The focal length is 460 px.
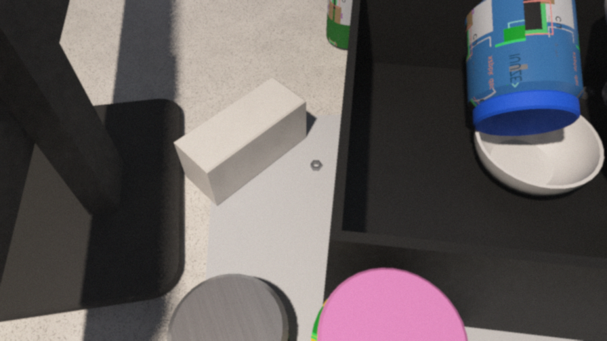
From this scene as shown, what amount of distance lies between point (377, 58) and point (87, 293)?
0.38 meters

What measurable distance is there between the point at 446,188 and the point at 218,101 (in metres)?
0.25

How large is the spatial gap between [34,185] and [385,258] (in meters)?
0.33

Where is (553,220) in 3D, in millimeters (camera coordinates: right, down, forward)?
(221, 45, 403)

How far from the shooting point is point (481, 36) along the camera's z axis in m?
0.38

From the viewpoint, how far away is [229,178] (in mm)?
403

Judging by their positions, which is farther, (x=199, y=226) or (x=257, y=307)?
(x=199, y=226)

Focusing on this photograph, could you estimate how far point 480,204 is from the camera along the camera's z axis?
16.26 inches

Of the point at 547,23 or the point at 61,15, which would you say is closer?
the point at 547,23

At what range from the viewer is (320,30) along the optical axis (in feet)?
1.85

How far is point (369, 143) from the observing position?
1.494 ft

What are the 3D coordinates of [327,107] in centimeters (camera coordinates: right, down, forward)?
(2.6, -6.8, 48.9)

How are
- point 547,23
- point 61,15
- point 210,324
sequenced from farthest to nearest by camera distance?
point 61,15
point 547,23
point 210,324

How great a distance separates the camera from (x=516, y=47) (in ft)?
1.15

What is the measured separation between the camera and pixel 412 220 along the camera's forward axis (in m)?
0.40

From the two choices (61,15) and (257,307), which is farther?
(61,15)

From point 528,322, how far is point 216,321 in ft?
0.73

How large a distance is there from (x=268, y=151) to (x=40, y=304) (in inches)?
8.71

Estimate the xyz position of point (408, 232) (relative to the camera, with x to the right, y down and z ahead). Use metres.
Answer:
(0.091, 0.054, 0.396)

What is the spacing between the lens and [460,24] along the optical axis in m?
0.47

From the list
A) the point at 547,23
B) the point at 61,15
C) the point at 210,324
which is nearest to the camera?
the point at 210,324

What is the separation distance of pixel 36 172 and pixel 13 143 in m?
0.15

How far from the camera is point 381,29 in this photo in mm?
488
